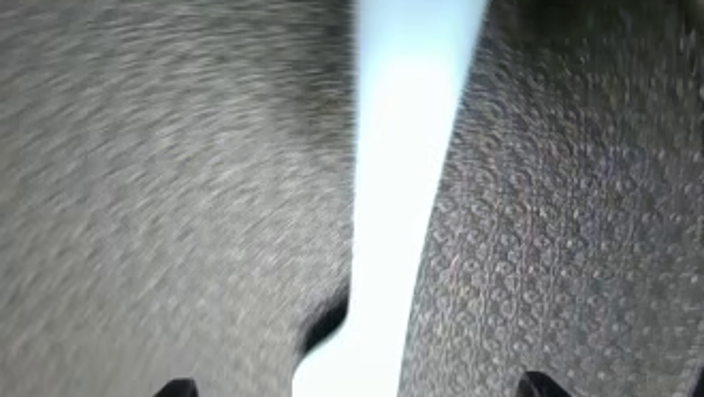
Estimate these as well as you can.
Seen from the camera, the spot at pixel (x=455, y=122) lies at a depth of 122 millimetres.
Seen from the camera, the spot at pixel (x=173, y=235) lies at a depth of 140 millimetres.
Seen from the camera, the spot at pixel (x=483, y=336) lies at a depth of 147 millimetres.
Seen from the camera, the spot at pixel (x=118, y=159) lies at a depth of 132 millimetres.
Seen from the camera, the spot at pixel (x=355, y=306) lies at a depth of 142 millimetres.
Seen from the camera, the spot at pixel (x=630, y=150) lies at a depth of 124 millimetres.
